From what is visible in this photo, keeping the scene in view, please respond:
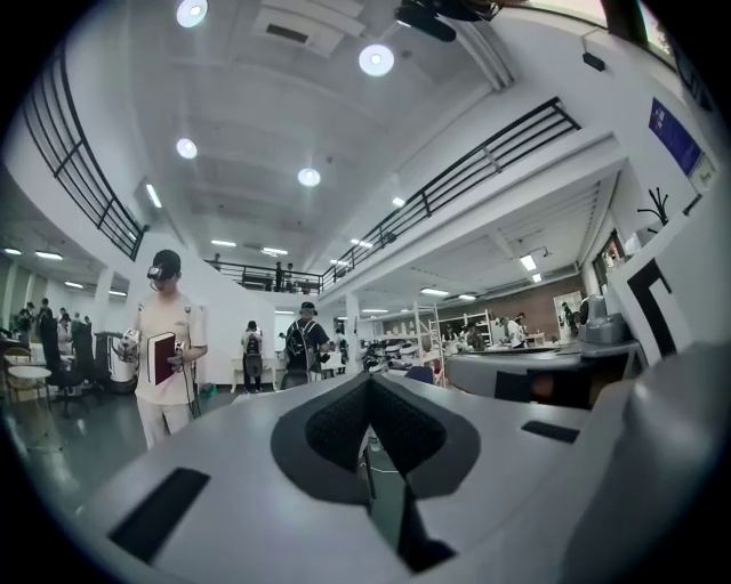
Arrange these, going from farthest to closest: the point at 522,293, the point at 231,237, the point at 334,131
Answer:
the point at 231,237, the point at 522,293, the point at 334,131

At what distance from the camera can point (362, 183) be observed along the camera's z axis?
195.00 inches

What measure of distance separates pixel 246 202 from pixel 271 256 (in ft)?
12.360

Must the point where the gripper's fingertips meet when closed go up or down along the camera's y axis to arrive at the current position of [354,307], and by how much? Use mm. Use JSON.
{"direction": "down", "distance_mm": 434}

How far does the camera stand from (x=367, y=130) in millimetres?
3384

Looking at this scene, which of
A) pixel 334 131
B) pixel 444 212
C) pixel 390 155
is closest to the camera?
pixel 444 212

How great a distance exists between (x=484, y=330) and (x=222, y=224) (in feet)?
37.748

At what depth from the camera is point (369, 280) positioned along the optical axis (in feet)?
12.581

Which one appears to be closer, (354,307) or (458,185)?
(458,185)

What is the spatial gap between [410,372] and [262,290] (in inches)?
233.21

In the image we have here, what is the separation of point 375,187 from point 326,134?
1.968 meters

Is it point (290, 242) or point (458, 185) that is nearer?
point (458, 185)

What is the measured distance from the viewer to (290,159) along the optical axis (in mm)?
3953

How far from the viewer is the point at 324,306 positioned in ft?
19.867

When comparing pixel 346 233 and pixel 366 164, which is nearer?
pixel 366 164

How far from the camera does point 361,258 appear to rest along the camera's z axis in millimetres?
4904

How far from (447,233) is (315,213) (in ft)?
17.904

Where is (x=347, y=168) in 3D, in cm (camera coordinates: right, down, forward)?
(-60.3, -361.2, 448.8)

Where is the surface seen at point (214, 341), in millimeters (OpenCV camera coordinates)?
(-3576, 1224, 3123)

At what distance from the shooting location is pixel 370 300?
6.601 m

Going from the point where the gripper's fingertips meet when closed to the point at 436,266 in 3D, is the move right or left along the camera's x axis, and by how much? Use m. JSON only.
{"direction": "right", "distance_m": 1.594}

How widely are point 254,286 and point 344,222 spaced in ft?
13.111

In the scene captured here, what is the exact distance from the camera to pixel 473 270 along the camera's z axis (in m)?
4.146

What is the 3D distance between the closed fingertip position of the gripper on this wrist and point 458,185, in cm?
322.4

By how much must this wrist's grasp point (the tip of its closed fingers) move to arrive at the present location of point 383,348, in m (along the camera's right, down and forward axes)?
(0.304, 1.173, 3.316)

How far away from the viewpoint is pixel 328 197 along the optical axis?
5.532 metres

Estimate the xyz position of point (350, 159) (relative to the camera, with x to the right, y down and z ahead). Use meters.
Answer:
(-0.513, -3.723, 4.211)
